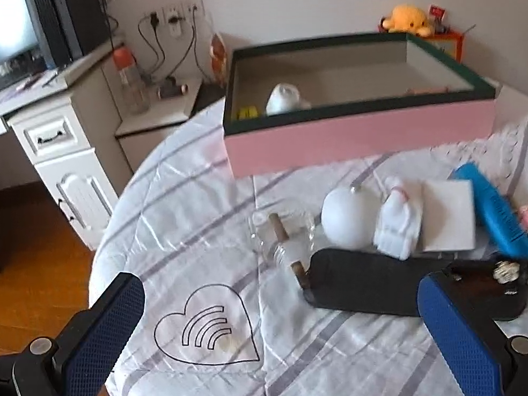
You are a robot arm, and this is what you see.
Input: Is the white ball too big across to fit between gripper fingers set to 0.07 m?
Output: No.
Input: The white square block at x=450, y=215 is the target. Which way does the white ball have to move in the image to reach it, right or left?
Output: Right.
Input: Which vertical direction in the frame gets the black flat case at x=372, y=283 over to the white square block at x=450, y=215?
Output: Up.
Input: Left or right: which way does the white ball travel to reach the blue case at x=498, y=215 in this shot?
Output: Right.
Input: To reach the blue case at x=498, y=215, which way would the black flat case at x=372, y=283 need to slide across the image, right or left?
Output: Right.
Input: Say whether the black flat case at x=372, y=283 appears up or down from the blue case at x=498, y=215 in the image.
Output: Down.
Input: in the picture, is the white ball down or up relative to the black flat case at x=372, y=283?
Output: Up.
